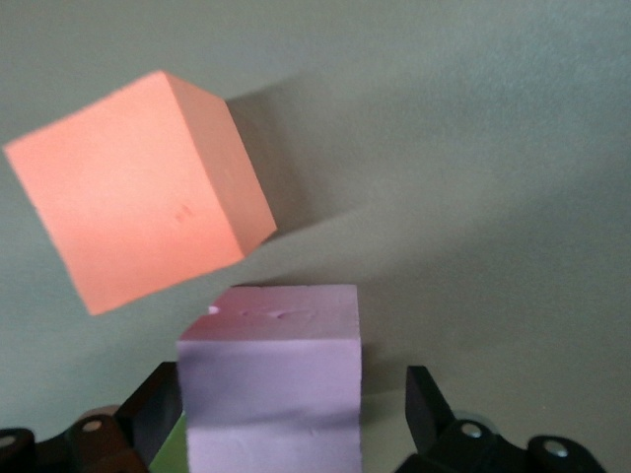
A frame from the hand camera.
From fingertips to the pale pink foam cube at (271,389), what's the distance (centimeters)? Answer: roughly 4.1 centimetres
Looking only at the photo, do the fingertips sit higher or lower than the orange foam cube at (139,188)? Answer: lower
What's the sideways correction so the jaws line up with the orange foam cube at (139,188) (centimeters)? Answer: 4.5 centimetres left
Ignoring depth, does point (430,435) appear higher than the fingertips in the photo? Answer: no
